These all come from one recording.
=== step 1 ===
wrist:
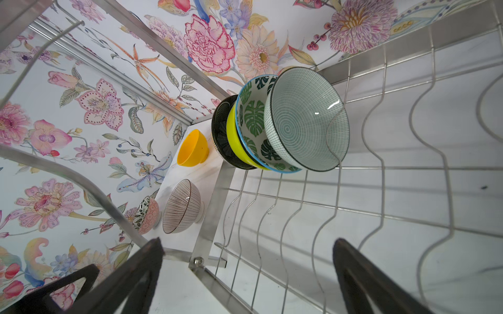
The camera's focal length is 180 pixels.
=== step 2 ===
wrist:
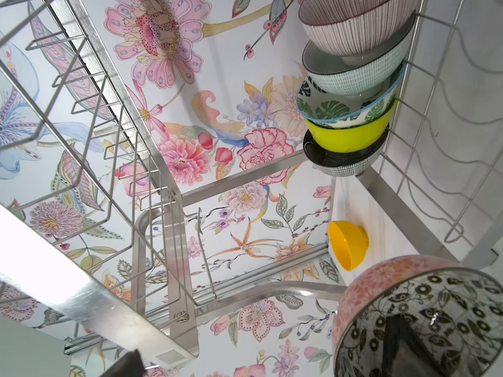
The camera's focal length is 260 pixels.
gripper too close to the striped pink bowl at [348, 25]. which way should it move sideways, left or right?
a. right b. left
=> b.
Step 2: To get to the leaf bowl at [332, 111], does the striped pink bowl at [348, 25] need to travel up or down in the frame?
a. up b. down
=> b.
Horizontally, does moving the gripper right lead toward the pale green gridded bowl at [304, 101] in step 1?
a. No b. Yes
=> b.
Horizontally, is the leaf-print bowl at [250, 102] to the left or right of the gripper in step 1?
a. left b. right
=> b.
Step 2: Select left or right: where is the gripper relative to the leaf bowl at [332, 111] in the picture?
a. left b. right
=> a.
